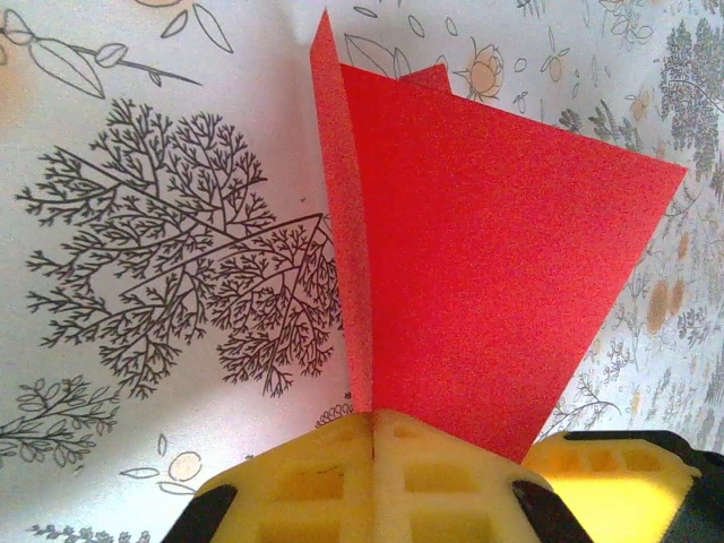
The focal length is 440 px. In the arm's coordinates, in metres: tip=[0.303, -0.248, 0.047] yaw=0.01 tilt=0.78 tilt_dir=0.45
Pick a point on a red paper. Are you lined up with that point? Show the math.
Red paper: at (511, 223)
Where the gripper would land if lowered straight down: (295, 389)
Offset right in the image: about 0.048 m
Offset up in the image: about 0.043 m
Image right, in the arm's axes = (cos(yaw), sin(yaw)) = (cos(0.01), sin(0.01)) = (1.000, 0.010)
Image up, in the arm's axes = (-sin(yaw), cos(yaw)) = (-0.010, 1.000)
Move = offset right * image right + offset up * image up = 0.048 * (1.000, 0.010) + 0.043 * (-0.010, 1.000) = (0.048, 0.043) m
Target = tip + move = (0.303, -0.248) + (0.048, 0.043) = (0.351, -0.205) m
Distance to move = sqrt(0.048^2 + 0.043^2) = 0.064 m
Lined up (within 0.02 m)? 0.064 >= 0.02, so no
